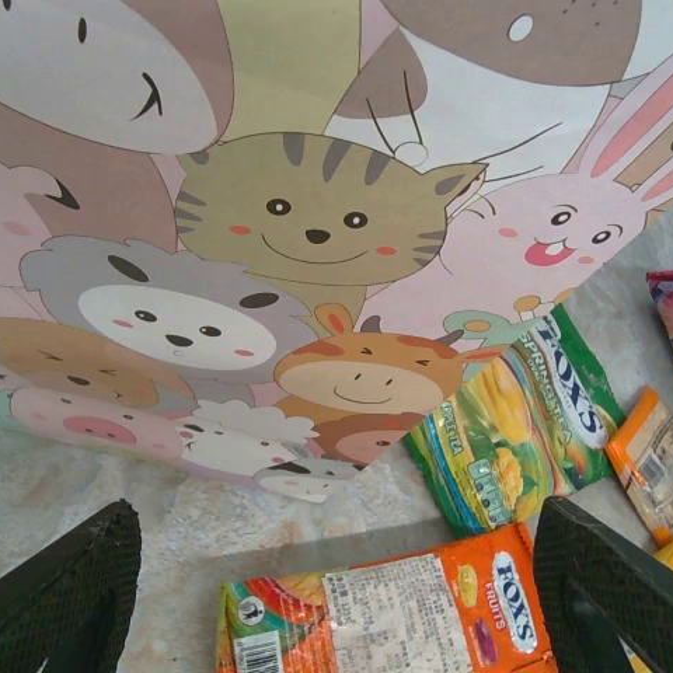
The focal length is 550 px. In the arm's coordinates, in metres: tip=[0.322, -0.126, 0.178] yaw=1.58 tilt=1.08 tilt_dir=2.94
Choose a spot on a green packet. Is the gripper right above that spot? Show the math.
Green packet: pixel (520, 438)
Spot straight below the gripper: (196, 618)
Gap right in the image ≈ 0.160 m
Gap up in the image ≈ 0.091 m
Image right, in the arm's axes = (cos(yaw), sin(yaw)) = (cos(1.58), sin(1.58)) = (-0.009, 1.000)
Image up, in the arm's axes = (-sin(yaw), cos(yaw)) = (-1.000, -0.009)
Move = gap right · image right + gap up · image up = 0.160 · (-0.009, 1.000) + 0.091 · (-1.000, -0.009) = (-0.092, 0.159) m
New position = tip + move = (0.322, -0.126) + (-0.092, 0.159) = (0.230, 0.033) m
Length of the move = √((-0.092)² + 0.159²) = 0.184 m
Lined up (within 0.02 m)? 0.184 ≥ 0.02, so no
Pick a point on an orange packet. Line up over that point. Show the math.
Orange packet: pixel (670, 477)
Spot straight below the gripper: (196, 618)
Gap right in the image ≈ 0.282 m
Gap up in the image ≈ 0.084 m
Image right, in the arm's axes = (cos(yaw), sin(yaw)) = (cos(1.58), sin(1.58)) = (-0.009, 1.000)
Image up, in the arm's axes = (-sin(yaw), cos(yaw)) = (-1.000, -0.009)
Move = gap right · image right + gap up · image up = 0.282 · (-0.009, 1.000) + 0.084 · (-1.000, -0.009) = (-0.087, 0.281) m
New position = tip + move = (0.322, -0.126) + (-0.087, 0.281) = (0.235, 0.155) m
Length of the move = √((-0.087)² + 0.281²) = 0.294 m
Lined up before moving (within 0.02 m)? 0.294 ≥ 0.02, so no
